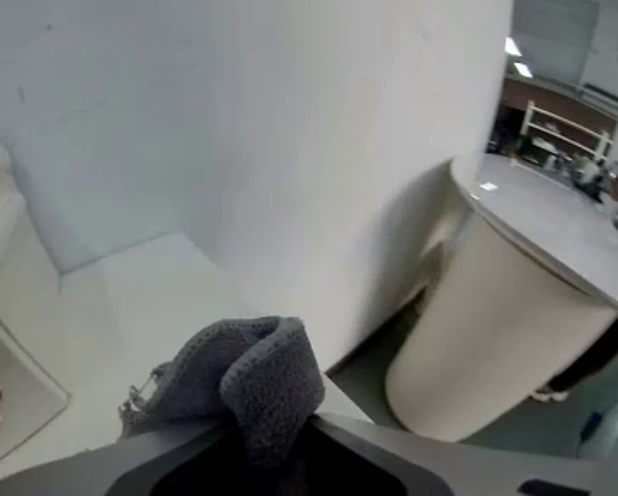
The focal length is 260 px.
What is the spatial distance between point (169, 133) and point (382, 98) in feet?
1.070

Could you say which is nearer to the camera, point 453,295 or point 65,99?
point 65,99

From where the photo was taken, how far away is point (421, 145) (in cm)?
54.8

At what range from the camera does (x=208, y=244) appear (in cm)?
27.8

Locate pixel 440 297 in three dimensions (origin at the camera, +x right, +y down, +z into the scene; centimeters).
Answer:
(34.0, 11.8, 63.1)

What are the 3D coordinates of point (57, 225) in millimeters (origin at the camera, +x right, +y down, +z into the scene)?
(-203, -27, 155)

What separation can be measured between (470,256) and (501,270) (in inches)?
3.43

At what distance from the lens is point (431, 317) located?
65.1 centimetres

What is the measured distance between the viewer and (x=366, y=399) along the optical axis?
826 mm

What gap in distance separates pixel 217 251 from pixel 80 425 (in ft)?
0.739

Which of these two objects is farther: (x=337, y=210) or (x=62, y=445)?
(x=337, y=210)

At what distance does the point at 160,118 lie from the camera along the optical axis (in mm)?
190

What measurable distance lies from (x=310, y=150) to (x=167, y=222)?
0.197 m

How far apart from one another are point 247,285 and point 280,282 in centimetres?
6.5

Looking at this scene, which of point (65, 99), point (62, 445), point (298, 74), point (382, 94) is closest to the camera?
point (62, 445)

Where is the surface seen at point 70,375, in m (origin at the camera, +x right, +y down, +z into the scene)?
(-0.145, 0.074, 0.104)

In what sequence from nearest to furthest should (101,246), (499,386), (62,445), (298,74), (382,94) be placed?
(62,445) → (101,246) → (298,74) → (382,94) → (499,386)

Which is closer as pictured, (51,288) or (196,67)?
(51,288)

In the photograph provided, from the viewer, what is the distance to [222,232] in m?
0.285

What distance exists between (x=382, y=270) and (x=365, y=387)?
47.8 cm

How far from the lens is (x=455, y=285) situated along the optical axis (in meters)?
0.571

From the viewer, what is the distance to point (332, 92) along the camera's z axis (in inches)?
12.35

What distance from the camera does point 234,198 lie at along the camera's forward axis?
278 mm
